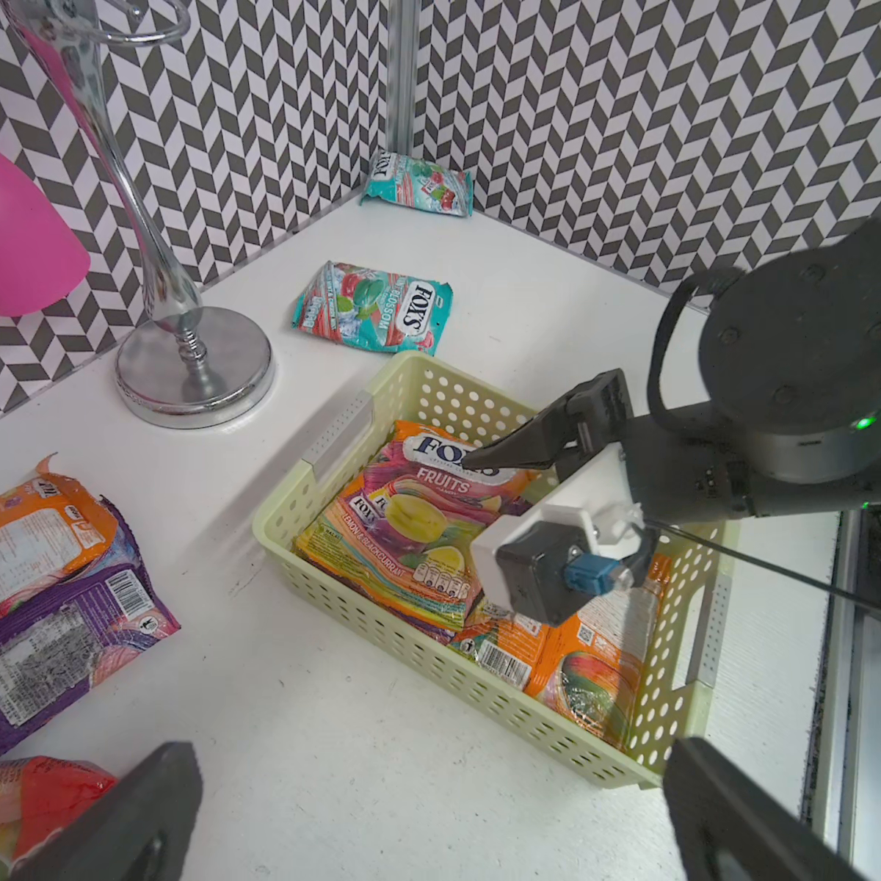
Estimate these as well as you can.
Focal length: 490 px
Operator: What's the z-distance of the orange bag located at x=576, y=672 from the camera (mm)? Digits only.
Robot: 340
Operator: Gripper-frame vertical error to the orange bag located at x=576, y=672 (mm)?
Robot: down by 181
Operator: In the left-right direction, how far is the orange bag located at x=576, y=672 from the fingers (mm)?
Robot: right by 117
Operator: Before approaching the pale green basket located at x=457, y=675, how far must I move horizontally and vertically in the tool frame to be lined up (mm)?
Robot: right by 33, then down by 163
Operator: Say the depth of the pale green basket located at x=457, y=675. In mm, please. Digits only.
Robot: 314
